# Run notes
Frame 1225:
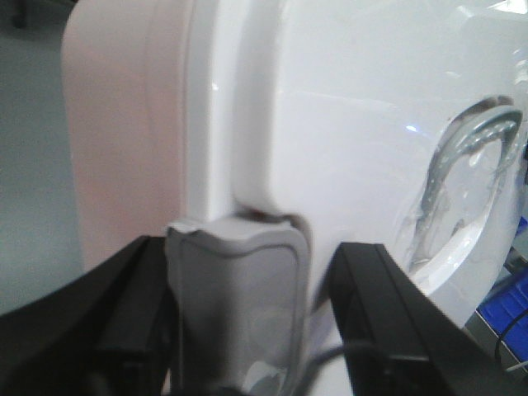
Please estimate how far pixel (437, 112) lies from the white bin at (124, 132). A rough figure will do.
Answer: 4 inches
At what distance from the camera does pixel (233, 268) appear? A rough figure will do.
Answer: 3 inches
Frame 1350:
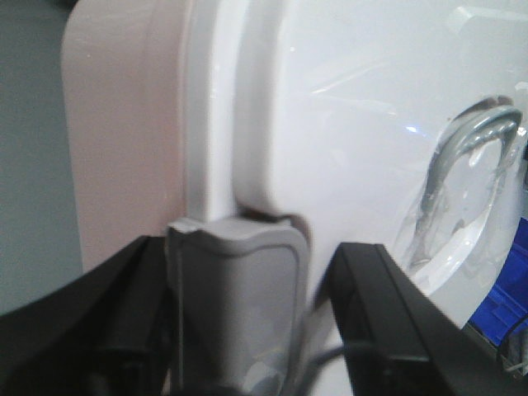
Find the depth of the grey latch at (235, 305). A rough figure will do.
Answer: 3 inches
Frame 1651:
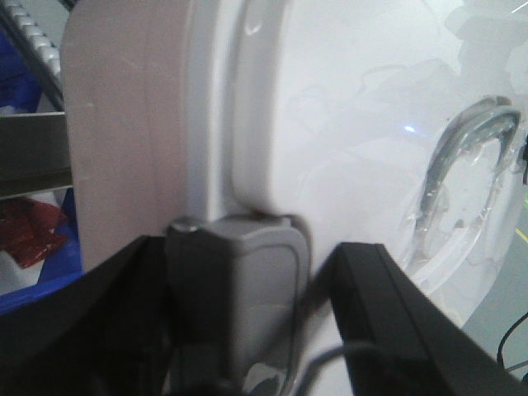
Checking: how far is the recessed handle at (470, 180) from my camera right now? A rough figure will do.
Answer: 8 inches
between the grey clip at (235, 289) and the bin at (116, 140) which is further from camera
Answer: The bin
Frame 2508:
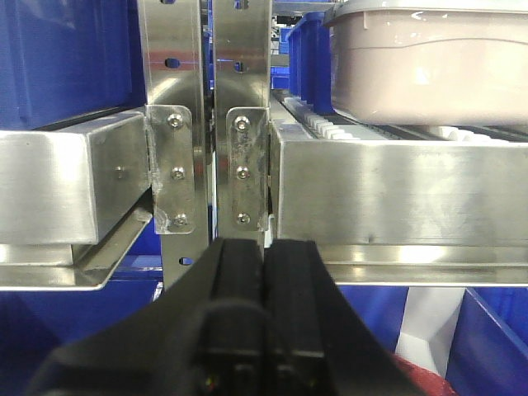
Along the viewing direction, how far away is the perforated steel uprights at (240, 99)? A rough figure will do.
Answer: 14 inches
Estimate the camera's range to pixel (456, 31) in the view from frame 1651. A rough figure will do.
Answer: 5 inches
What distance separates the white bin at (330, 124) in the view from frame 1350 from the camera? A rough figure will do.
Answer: 4 inches
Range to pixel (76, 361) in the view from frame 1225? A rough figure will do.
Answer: 3 inches
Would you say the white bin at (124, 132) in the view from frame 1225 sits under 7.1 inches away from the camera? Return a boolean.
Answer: True
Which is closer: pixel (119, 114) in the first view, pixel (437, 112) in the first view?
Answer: Pixel (119, 114) in the first view
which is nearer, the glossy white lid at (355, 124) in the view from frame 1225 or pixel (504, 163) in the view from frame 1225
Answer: The glossy white lid at (355, 124) in the view from frame 1225
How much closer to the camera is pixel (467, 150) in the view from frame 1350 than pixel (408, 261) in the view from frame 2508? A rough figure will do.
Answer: 4 inches
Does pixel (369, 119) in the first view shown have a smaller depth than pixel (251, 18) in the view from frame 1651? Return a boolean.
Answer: False
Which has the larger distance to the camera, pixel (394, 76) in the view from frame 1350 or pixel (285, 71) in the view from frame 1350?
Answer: Pixel (394, 76) in the view from frame 1350
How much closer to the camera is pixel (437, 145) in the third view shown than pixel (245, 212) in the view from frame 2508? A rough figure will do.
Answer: 10 inches
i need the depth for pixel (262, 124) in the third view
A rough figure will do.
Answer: 3 inches
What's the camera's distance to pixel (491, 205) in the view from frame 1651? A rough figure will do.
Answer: 9 inches
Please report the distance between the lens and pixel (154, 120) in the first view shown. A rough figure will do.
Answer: 4 inches
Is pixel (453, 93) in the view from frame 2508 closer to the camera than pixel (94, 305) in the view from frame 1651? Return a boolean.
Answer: False
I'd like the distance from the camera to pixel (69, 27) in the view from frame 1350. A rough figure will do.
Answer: 5 inches
